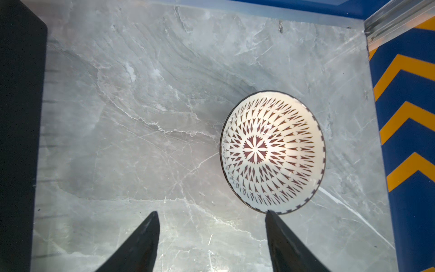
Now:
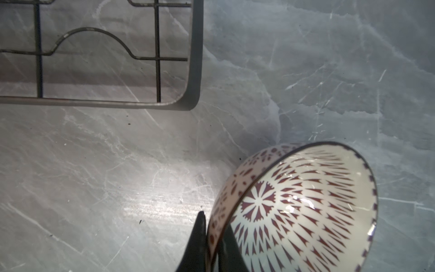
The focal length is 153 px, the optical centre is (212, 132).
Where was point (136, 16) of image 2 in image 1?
out of view
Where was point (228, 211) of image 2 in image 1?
moved
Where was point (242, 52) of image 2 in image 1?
[91, 242]
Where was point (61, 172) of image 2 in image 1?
out of view
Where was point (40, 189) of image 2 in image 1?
out of view
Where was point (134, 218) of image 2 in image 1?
out of view
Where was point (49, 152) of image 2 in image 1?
out of view
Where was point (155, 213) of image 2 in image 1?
out of view
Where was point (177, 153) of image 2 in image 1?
out of view
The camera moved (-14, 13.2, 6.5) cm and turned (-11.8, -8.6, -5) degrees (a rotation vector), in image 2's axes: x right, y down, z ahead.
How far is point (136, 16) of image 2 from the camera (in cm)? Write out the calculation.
Match in image 1: out of view, so can't triangulate
Estimated depth ≈ 13.4 cm
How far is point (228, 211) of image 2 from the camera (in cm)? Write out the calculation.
Match in image 1: it moved, so can't triangulate
Estimated depth ≈ 6.6 cm
